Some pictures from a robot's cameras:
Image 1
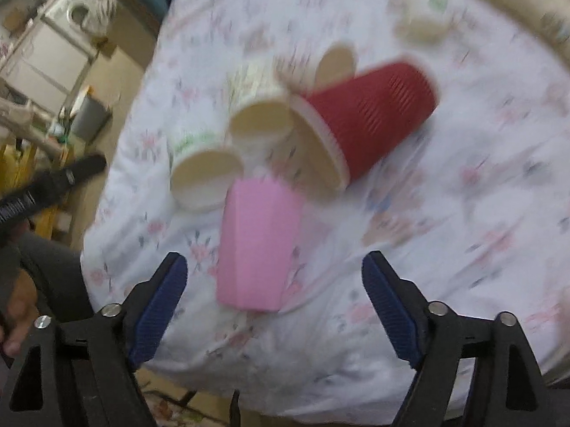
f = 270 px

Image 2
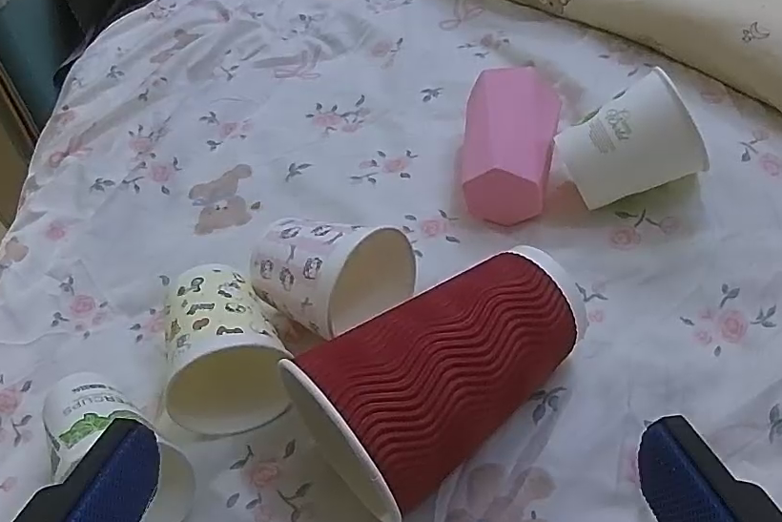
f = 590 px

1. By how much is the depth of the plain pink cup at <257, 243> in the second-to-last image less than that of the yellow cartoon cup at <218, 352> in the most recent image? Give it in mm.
69 mm
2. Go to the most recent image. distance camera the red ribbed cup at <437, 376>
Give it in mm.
229 mm
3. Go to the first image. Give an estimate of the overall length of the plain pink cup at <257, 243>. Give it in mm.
100 mm
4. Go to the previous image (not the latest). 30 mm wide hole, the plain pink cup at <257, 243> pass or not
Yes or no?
no
